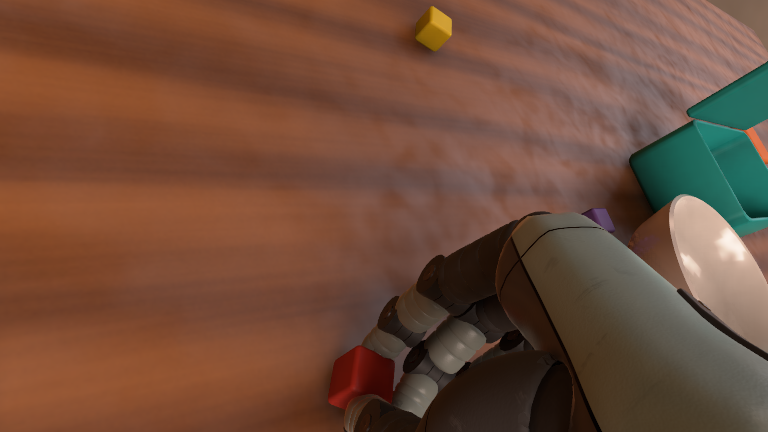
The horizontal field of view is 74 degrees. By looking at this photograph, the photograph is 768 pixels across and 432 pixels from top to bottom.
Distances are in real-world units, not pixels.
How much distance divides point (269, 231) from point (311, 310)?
0.036 m

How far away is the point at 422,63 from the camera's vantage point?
327 millimetres

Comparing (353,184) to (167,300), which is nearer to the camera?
(167,300)

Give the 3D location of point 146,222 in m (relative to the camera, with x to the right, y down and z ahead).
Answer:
(-0.084, 0.002, 0.181)

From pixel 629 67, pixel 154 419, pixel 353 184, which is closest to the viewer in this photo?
pixel 154 419

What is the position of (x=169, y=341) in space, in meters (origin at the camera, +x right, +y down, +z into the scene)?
(-0.071, 0.041, 0.169)

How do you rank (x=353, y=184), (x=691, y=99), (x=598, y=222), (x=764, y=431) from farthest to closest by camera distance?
(x=691, y=99)
(x=598, y=222)
(x=353, y=184)
(x=764, y=431)

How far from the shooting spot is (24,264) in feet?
0.508

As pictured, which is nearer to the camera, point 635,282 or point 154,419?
point 635,282

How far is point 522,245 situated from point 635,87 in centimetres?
49.3

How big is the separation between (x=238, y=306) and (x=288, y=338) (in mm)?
22

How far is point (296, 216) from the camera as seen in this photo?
8.65 inches

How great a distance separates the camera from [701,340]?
0.082 metres

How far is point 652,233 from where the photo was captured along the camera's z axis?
0.314m

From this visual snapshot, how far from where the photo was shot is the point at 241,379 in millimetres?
177

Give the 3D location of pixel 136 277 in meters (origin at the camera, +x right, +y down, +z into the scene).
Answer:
(-0.083, 0.021, 0.172)

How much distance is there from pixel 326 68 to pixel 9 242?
0.167 metres

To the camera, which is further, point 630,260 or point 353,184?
point 353,184

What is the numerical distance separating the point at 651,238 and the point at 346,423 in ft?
0.759

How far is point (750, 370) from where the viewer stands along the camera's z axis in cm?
7.4

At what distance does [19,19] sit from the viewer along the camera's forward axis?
187mm

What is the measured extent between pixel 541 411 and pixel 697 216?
0.329m

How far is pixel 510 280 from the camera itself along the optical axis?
0.123 meters
